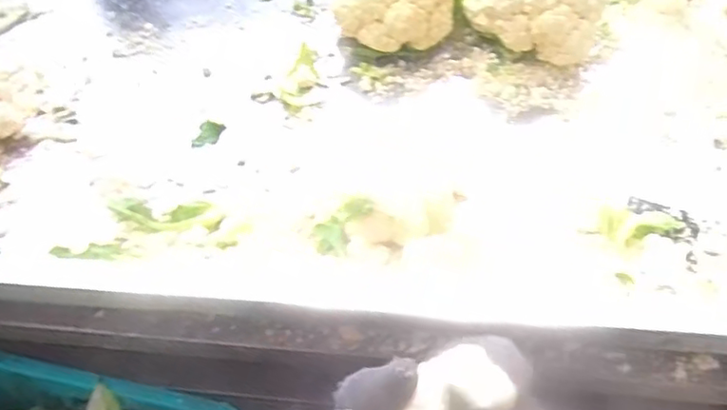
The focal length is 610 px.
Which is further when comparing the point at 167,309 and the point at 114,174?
the point at 114,174

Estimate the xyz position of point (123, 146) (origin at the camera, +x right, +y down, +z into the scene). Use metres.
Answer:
(-0.299, -0.073, 0.773)

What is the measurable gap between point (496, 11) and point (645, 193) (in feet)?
1.048

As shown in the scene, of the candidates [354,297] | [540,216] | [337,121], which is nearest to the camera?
[354,297]

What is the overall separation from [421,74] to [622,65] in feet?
0.972

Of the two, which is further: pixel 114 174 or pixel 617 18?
pixel 617 18

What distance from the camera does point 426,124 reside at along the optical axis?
0.806 metres

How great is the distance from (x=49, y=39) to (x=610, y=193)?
2.691 feet

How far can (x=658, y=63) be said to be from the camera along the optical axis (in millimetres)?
873

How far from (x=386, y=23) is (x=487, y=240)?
35.5cm

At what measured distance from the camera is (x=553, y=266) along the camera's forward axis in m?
0.626

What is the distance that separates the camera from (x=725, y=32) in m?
0.926

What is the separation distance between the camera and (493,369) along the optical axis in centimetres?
28.8

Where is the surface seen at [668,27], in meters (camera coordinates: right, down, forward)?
(0.475, -0.277, 0.929)

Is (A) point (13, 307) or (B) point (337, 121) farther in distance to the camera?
(B) point (337, 121)

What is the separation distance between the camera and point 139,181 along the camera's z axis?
721 millimetres

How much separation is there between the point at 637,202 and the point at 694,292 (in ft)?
0.415

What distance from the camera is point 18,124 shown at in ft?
2.516

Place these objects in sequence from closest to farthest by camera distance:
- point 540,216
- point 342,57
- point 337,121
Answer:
1. point 540,216
2. point 337,121
3. point 342,57

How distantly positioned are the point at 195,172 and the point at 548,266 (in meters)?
0.424

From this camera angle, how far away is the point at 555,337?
0.552 m

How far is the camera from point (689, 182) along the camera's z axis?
2.363 ft

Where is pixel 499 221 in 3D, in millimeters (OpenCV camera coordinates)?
(147, 17, 654)
